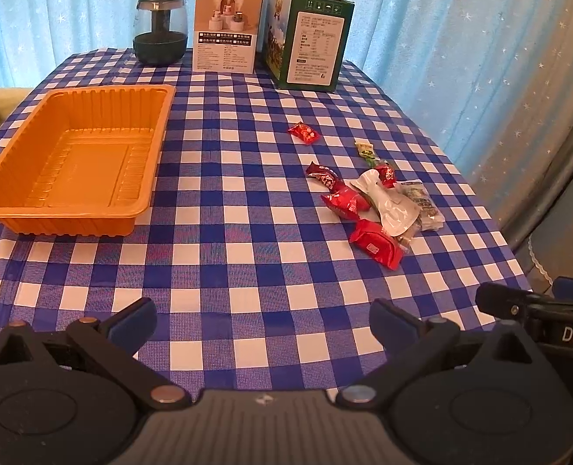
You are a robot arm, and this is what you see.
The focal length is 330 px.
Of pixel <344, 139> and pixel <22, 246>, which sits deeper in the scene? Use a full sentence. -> Of pixel <344, 139> and pixel <22, 246>, the more remote from the camera is pixel <344, 139>.
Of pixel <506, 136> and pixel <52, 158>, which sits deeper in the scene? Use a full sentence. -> Of pixel <506, 136> and pixel <52, 158>, the more remote from the camera is pixel <506, 136>.
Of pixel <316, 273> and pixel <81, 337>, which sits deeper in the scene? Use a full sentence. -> Of pixel <316, 273> and pixel <81, 337>, the more remote from the camera is pixel <316, 273>.
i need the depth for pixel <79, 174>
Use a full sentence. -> In camera coordinates, pixel <79, 174> has a depth of 0.364 meters.
